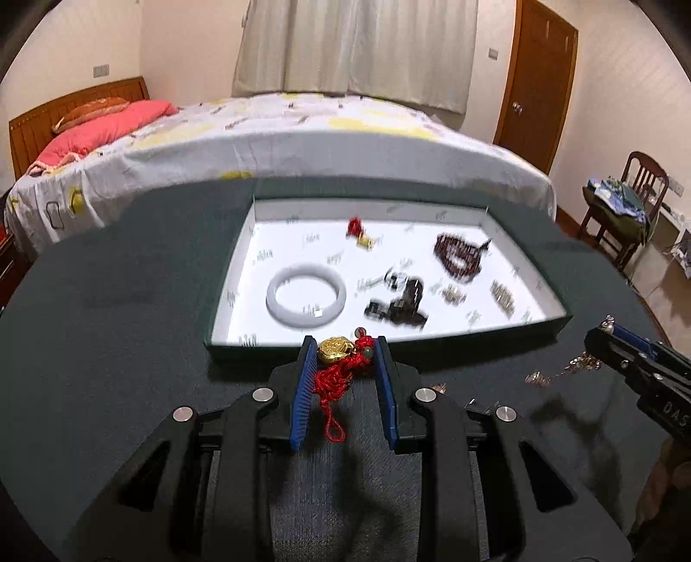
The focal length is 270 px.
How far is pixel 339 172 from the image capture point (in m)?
0.511

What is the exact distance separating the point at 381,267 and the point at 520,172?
54.3 centimetres

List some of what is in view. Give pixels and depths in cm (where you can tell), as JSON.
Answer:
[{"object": "chair", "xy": [620, 224]}, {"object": "white bangle", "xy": [305, 295]}, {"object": "bed", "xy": [302, 134], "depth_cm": 47.6}, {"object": "dark bead bracelet", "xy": [459, 257]}, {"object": "red knotted cord", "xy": [335, 370]}, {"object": "green tray", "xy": [475, 338], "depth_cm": 17.6}]

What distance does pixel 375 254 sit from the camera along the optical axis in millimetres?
284

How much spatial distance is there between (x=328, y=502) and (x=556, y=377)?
0.721 feet

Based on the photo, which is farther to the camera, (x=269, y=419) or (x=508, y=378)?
(x=508, y=378)

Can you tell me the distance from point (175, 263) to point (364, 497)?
0.277m

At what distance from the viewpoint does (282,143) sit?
0.479m

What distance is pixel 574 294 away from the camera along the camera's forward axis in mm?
269

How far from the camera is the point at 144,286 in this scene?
0.717 feet

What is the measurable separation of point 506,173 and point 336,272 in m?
0.548

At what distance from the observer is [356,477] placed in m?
0.126

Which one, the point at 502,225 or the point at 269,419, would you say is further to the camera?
the point at 502,225

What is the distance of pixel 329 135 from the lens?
18.88 inches

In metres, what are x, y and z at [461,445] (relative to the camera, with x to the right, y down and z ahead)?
(0.029, 0.041, 0.052)

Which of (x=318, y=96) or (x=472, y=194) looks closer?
(x=472, y=194)

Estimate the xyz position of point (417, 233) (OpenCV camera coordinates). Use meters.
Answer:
(0.090, -0.058, 0.324)

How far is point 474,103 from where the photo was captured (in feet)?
5.112
